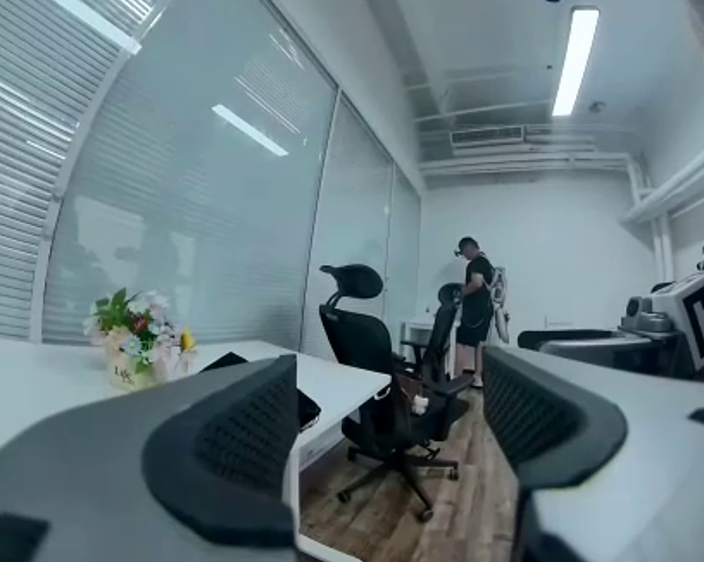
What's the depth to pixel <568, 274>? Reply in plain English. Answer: 2.56 m or so.
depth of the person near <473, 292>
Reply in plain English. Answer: Somewhere near 2.70 m.
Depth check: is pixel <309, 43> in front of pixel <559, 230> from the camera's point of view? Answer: yes
